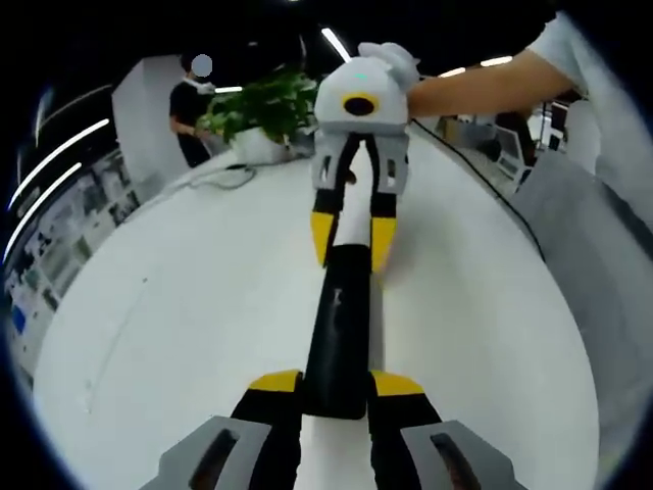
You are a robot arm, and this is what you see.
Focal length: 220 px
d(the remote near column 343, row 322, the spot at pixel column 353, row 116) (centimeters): 16.0
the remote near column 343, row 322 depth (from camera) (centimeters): 13.6
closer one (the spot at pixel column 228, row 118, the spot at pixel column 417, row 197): spot at pixel column 417, row 197
